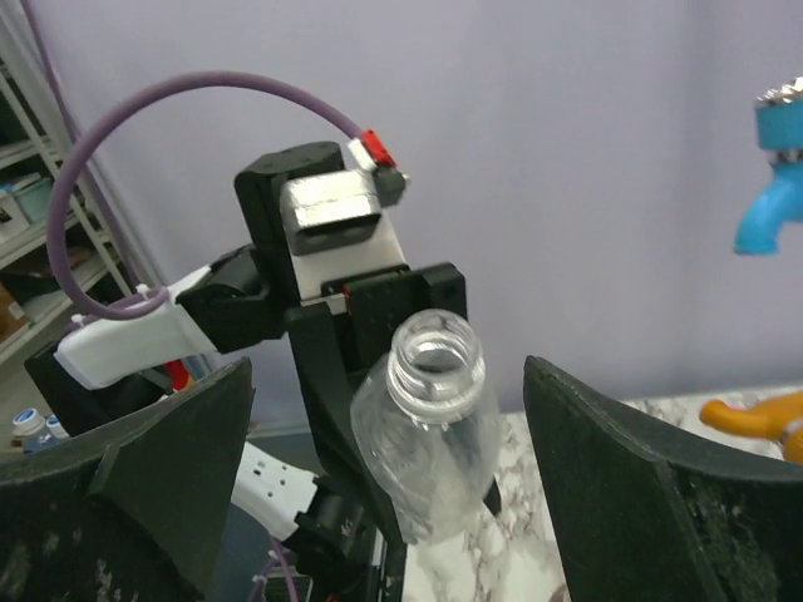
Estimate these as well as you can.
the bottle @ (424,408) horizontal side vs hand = Right
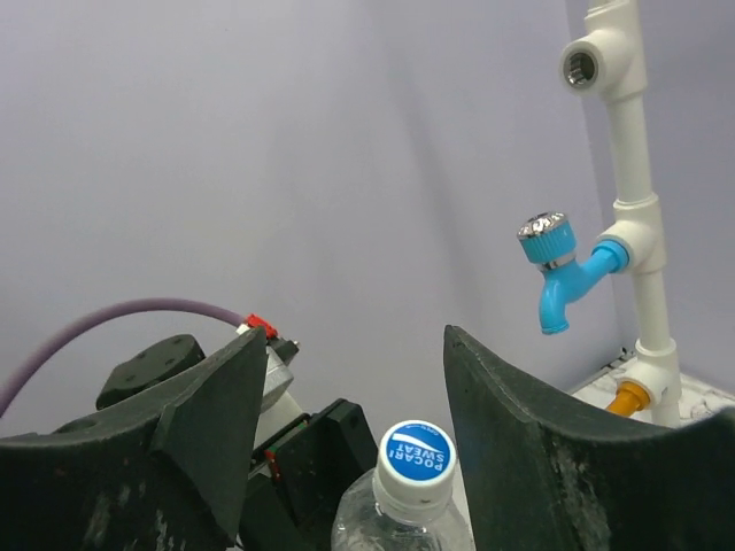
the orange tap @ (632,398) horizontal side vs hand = Right
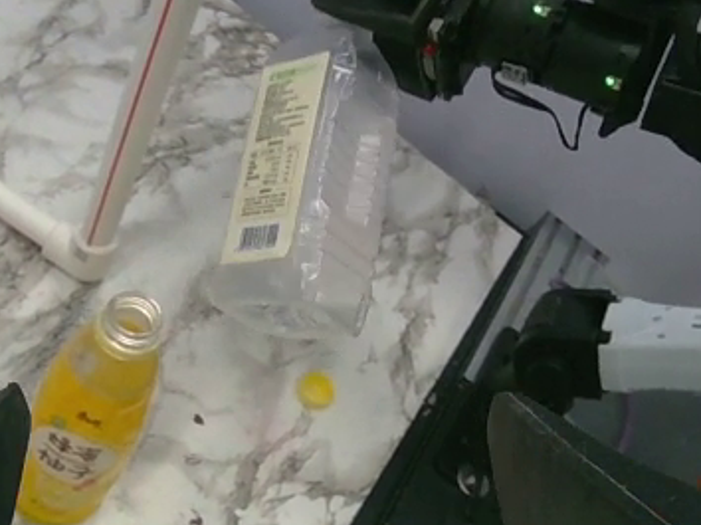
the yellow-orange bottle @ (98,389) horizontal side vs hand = Left
